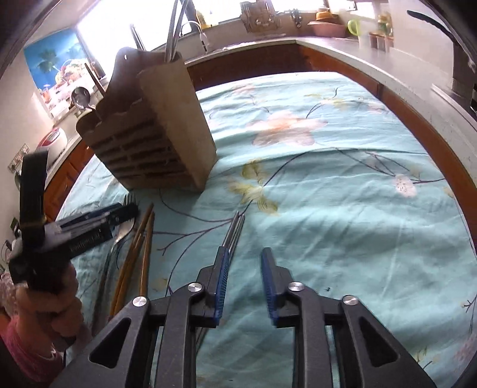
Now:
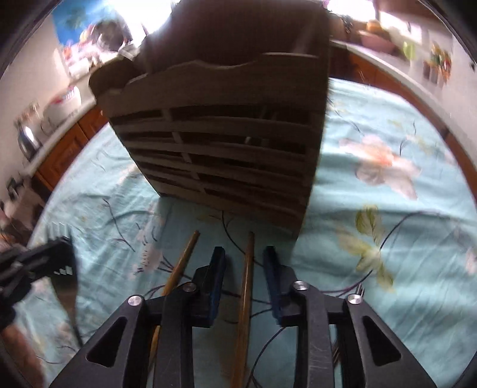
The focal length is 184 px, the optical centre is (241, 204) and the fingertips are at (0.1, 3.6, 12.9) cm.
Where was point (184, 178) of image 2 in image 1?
[133, 171]
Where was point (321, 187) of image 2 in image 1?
[224, 158]
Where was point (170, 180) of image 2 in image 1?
[128, 175]
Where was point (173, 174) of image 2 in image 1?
[128, 171]
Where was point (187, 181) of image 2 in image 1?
[135, 172]
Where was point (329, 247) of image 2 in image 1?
[221, 193]
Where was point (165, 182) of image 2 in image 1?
[127, 178]
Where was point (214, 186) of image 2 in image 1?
[147, 171]
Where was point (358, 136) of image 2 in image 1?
[265, 116]
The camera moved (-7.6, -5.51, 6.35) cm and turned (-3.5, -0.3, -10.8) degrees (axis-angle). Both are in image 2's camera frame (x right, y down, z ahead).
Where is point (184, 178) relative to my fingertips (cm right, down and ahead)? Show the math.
In image 1: (133, 171)
Lens distortion: too large to triangulate
Depth by eye ~ 11.9 cm
Right of the camera ~ -3.8 cm
Down from the camera ~ -1.8 cm
From the fingertips = (right, down, depth) - fingertips = (-3.8, -1.8, 11.9) - (0.1, 3.6, 12.9) = (-3.9, -5.4, -1.0) cm
Would closing now pinch that exact spot? no
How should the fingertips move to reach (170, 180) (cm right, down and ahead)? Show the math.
In image 1: (128, 175)
Lens distortion: too large to triangulate
Depth by eye ~ 13.2 cm
Right of the camera ~ -5.5 cm
Down from the camera ~ -1.8 cm
From the fingertips = (right, down, depth) - fingertips = (-5.5, -1.8, 13.2) - (0.1, 3.6, 12.9) = (-5.6, -5.4, 0.3) cm
Would closing now pinch that exact spot? no
